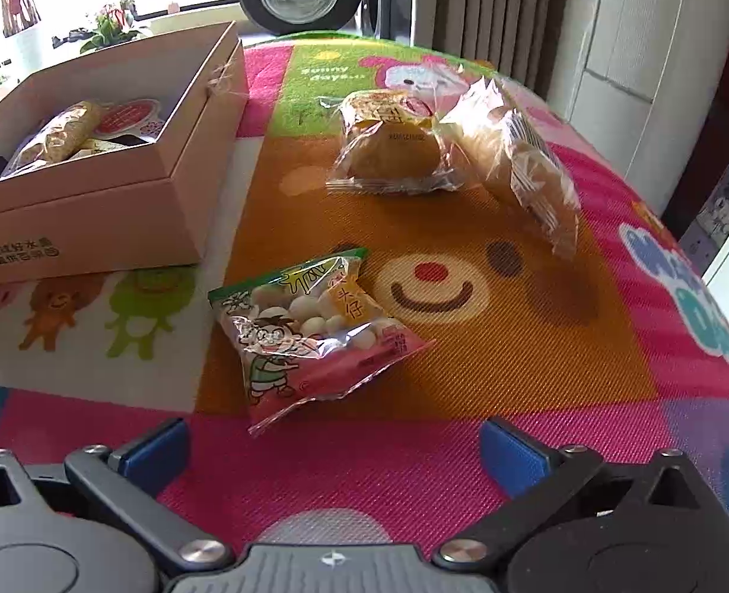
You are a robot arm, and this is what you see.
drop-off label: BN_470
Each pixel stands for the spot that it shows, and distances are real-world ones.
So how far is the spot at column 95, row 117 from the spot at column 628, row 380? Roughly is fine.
I'd say 37 cm.
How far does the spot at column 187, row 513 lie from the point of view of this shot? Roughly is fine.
The depth is 13 cm.
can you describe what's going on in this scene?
A two-fingered gripper is facing a surface covered in a colorful cartoon print. A small clear packet of round pale pieces lies in front of it, with more wrapped snacks further back. An open pink box holding some packaged items sits on the left.
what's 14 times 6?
it's 84
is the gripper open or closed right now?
The gripper is open, with a wide gap between its two fingers.
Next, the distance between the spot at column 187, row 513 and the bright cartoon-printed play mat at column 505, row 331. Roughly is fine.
Just about 14 cm.
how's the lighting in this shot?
daylight, bright towards the back
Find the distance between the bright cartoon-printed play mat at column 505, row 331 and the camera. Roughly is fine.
The bright cartoon-printed play mat at column 505, row 331 sits about 18 cm away.
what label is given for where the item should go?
The drop-off label is BN_470.
